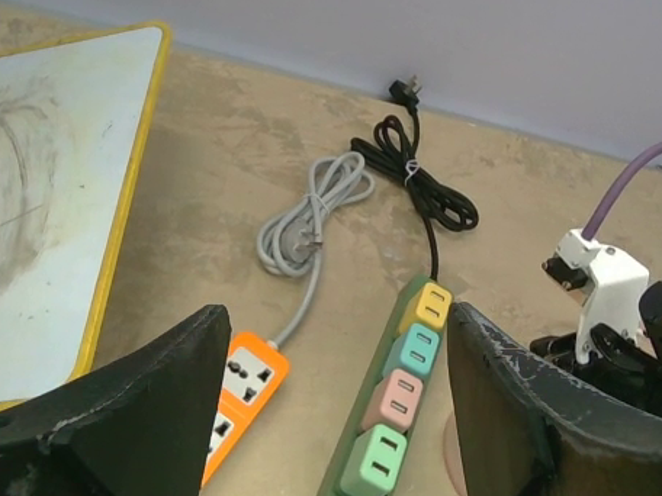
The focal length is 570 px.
Swiping the orange power strip at <256, 367> toward the gripper: right or left, from the camera's view?
(A) right
(B) left
A
With pixel x growing to the right, is the orange power strip at <256, 367>'s x-coordinate larger or smaller than the gripper's in the camera image?
(A) smaller
(B) larger
A
